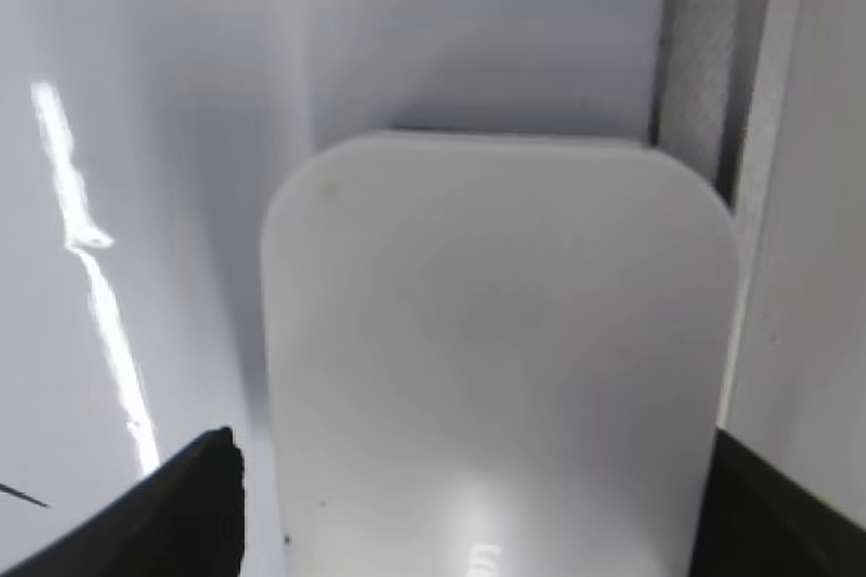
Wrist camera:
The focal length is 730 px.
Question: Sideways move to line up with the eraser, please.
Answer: Right: 0.5 centimeters.

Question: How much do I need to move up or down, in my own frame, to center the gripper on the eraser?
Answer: Up: 2.4 centimeters.

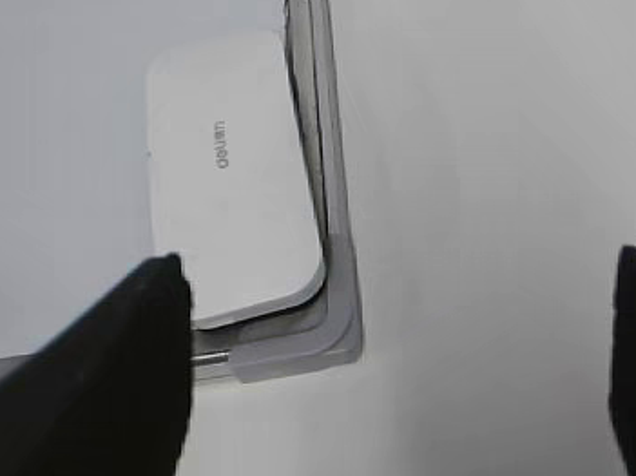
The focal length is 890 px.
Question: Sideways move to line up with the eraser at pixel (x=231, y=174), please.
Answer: Left: 6.0 centimeters.

